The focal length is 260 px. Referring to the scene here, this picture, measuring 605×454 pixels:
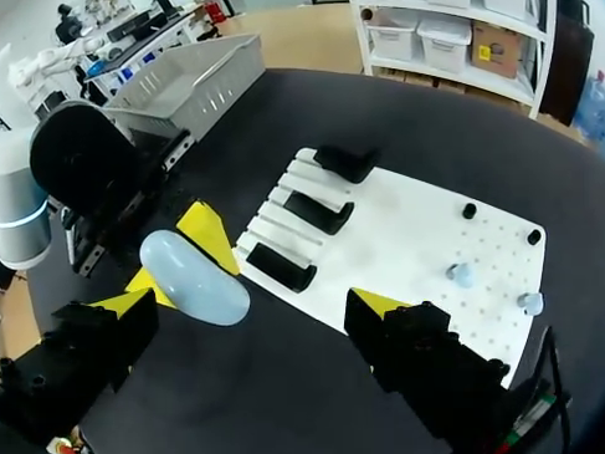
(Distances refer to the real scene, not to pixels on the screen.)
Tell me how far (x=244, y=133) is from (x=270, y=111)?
0.179 ft

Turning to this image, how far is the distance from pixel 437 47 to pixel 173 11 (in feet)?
10.535

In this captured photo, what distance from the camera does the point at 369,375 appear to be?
179 millimetres

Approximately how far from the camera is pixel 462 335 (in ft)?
0.553

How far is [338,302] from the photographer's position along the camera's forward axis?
0.210 metres

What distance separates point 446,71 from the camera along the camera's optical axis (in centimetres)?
118.4

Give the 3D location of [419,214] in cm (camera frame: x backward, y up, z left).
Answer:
(-22.6, 0.9, -10.8)

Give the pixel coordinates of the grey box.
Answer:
[189, 78]

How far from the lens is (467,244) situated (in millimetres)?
200

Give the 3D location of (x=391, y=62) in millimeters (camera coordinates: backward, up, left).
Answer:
(-1350, 993, -607)

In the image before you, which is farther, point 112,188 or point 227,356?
point 227,356

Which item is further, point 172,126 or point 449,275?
point 172,126

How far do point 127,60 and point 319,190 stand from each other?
1.729 metres

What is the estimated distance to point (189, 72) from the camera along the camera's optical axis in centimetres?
53.5

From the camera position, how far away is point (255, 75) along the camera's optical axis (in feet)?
1.371

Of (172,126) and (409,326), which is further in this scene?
(172,126)

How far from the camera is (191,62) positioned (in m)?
0.507

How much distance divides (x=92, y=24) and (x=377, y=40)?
4.179m
